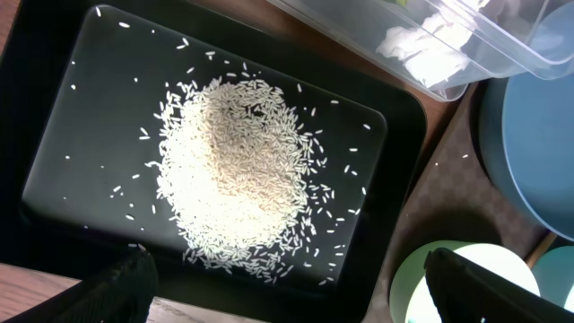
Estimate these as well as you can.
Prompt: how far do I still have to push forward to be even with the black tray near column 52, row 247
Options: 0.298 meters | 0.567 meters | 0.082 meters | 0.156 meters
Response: 0.082 meters

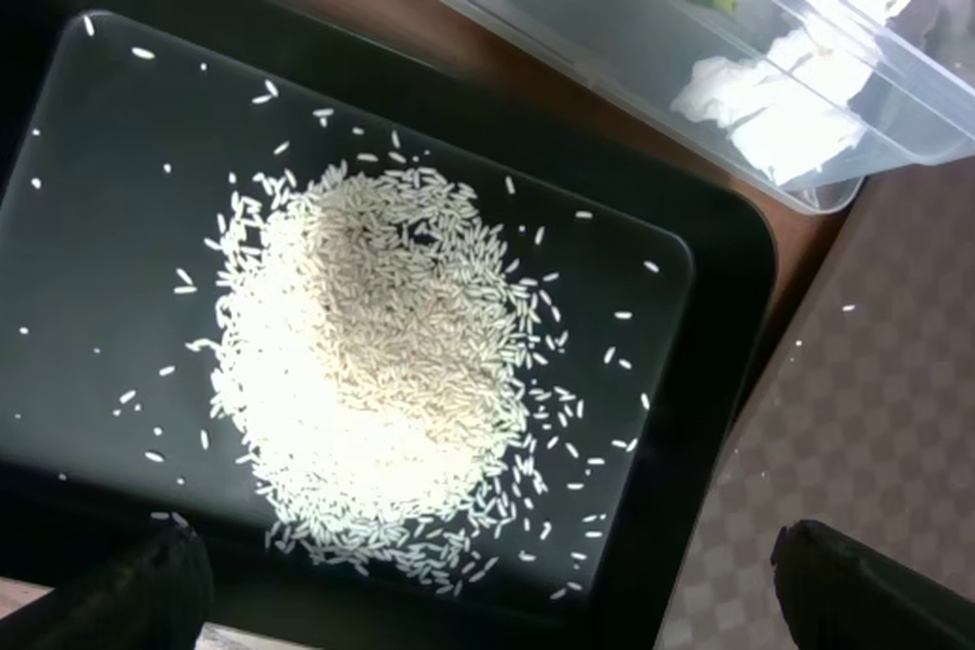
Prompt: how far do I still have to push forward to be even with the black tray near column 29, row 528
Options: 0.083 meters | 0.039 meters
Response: 0.083 meters

